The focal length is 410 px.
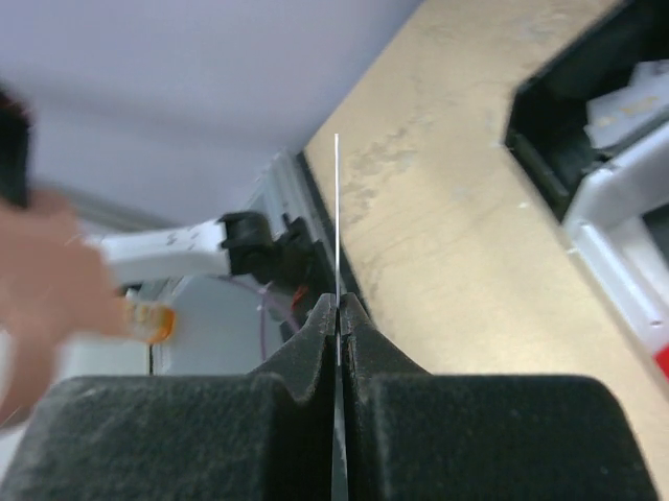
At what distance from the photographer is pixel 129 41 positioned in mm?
606

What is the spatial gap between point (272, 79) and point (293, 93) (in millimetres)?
45

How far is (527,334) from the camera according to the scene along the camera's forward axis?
0.382 metres

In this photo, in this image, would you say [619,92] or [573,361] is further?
[619,92]

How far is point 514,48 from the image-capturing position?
0.489 m

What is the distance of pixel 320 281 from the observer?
615 mm

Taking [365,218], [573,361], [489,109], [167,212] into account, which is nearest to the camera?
[573,361]

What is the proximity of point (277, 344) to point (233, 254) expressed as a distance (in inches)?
7.22

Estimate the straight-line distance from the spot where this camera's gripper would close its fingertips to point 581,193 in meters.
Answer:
0.260

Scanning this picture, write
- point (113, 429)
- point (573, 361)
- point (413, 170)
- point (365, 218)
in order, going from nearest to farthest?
1. point (113, 429)
2. point (573, 361)
3. point (413, 170)
4. point (365, 218)

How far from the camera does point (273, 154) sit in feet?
2.701

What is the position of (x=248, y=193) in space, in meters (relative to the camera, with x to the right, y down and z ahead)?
(-0.198, -0.133, 0.873)

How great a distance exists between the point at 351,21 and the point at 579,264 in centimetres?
53.3

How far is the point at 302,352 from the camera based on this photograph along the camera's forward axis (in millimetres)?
91

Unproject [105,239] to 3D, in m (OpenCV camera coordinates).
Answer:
(-0.300, -0.021, 0.516)

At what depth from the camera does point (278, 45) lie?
0.668 m

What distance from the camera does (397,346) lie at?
490 millimetres

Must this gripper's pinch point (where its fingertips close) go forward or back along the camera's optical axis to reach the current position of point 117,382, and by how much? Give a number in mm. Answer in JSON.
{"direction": "back", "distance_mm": 115}

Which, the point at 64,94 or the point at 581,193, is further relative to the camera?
the point at 64,94

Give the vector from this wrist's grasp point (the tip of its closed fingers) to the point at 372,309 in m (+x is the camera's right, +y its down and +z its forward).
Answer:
(0.042, 0.054, 0.386)

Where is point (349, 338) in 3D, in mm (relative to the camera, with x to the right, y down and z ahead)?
(2, 20, 99)

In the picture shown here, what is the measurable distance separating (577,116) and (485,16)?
9.03 inches

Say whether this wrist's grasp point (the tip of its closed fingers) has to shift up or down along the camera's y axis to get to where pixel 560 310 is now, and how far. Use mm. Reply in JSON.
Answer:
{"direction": "down", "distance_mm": 33}

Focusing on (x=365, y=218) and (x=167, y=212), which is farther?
(x=167, y=212)

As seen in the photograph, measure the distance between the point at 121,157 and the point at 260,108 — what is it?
0.267 m

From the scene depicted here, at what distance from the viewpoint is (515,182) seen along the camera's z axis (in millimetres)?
437

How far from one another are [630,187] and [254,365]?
572mm
